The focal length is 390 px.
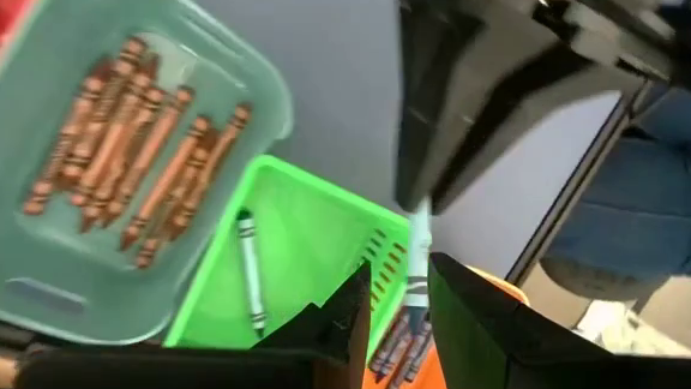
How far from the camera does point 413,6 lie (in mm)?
130

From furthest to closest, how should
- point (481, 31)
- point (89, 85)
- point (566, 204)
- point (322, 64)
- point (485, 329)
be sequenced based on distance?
point (566, 204), point (322, 64), point (89, 85), point (481, 31), point (485, 329)

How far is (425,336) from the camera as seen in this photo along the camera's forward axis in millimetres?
301

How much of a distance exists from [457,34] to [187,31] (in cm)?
14.2

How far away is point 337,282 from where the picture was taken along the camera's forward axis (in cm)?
27.4

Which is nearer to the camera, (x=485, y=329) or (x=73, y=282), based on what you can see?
(x=485, y=329)

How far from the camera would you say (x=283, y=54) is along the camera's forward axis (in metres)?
0.230

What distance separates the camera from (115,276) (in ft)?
0.719

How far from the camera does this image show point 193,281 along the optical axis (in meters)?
0.207

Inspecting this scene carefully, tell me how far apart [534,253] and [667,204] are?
16.03 inches

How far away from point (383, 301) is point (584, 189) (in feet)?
0.720

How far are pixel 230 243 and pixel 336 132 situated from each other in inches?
3.78

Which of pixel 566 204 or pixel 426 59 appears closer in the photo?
pixel 426 59

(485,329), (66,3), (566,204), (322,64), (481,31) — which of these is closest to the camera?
(485,329)

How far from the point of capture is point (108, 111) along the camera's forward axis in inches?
7.91

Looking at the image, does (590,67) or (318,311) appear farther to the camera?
(590,67)

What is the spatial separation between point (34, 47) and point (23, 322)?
0.115 m

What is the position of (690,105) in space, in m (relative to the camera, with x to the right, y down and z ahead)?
(0.496, -0.129, 0.546)

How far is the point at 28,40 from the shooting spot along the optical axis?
0.149m

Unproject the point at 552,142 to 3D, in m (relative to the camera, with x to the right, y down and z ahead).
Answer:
(0.165, -0.042, 0.306)

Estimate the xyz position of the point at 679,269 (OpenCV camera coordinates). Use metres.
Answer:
(0.545, 0.122, 0.613)

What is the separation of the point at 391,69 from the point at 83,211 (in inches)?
7.78

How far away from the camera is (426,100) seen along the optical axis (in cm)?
12.7
